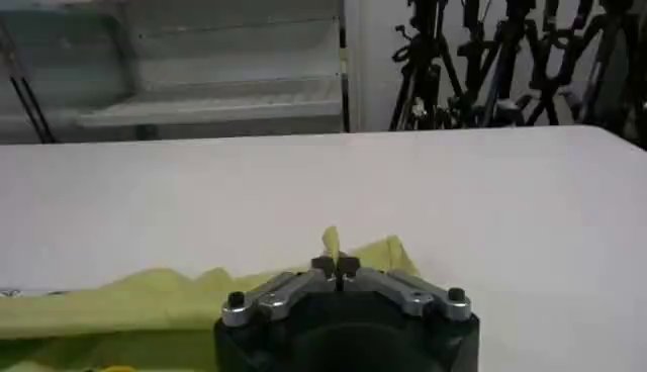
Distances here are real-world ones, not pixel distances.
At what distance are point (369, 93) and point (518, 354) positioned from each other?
129.2cm

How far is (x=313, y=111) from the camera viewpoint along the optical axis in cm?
99.4

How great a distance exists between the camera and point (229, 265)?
0.299 meters

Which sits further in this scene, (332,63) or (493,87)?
(332,63)

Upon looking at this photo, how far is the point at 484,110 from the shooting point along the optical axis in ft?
3.479

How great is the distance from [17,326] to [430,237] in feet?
1.084

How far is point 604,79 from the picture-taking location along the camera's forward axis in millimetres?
1001

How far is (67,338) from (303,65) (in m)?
1.226

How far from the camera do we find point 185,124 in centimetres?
142.7

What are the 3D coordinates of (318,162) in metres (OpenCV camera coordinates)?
(-0.012, -0.043, 0.480)

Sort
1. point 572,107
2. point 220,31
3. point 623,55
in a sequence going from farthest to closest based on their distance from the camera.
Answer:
point 220,31, point 572,107, point 623,55

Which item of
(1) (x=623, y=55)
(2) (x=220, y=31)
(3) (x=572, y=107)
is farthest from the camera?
(2) (x=220, y=31)

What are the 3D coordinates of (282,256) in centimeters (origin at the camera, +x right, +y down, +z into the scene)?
(-4.1, 5.8, 30.5)

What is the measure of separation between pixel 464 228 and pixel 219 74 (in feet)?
4.244

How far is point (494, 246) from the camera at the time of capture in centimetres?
29.4

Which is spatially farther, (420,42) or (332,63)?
(332,63)

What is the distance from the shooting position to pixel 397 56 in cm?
118.4

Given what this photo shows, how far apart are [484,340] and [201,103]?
1.135 metres

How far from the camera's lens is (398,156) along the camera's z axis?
47.6 cm

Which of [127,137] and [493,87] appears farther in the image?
[127,137]

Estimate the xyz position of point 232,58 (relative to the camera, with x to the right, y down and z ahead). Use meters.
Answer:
(-0.379, -0.532, 1.323)

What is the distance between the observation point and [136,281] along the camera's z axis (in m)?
0.274

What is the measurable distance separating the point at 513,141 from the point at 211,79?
4.011 feet
